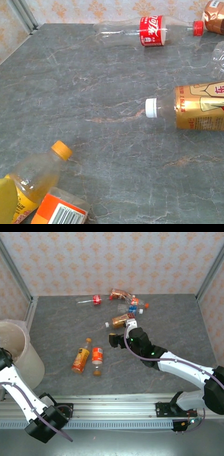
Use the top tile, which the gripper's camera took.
I'd like the distance from the camera to the orange-capped bottle near (38,176). Report lengths in cm. Roughly is fine.

Somewhere near 30 cm.

What's the length of the vector from the orange-labelled bottle near (55,216) to the surface at (158,164), in cm? Roughly is fine.

They're about 15 cm apart.

The orange-labelled bottle near (55,216) is how far from the camera, in cm? Roughly is fine.

Looks like 24 cm.

Guess how far the red-labelled bottle near (147,31) is from the lens. Report lengths in cm. Roughly is fine.

Looks like 44 cm.

How far is the orange-capped bottle near (38,176) away from the red-labelled bottle near (147,31), in cm? Roughly is fine.

It's about 34 cm.

Let me check the distance from the surface at (125,97) to the surface at (50,21). Report lengths in cm. Roughly is fine.

Around 48 cm, point to point.

When you look at this photo, can you tell me which of the two, the surface at (50,21) or the surface at (221,169), is positioned farther away from the camera that took it?

It would be the surface at (50,21).

Estimate depth: the surface at (33,80). Report lengths in cm. Roughly is fine.

About 52 cm.

